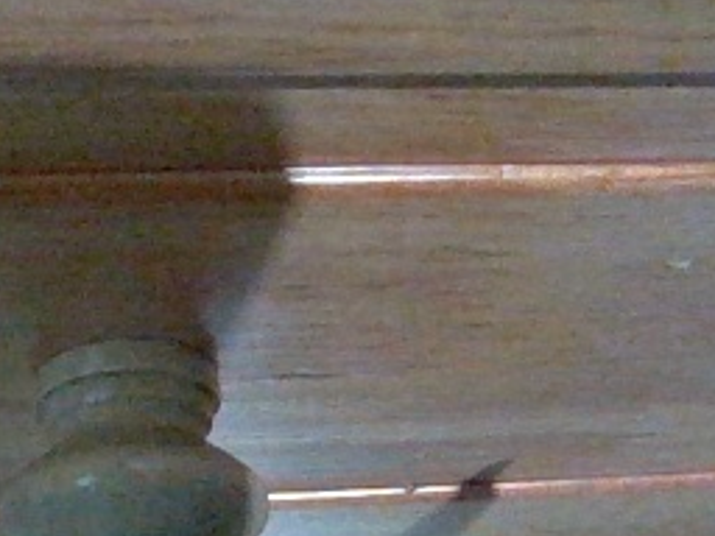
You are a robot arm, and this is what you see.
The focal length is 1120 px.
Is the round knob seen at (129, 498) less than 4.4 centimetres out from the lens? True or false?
false
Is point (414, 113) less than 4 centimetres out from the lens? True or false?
false
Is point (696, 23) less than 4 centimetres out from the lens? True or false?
false
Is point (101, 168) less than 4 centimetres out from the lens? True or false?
false
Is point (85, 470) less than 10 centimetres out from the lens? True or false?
true
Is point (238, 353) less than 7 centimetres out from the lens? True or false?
false
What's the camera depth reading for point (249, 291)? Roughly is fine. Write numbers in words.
nine centimetres
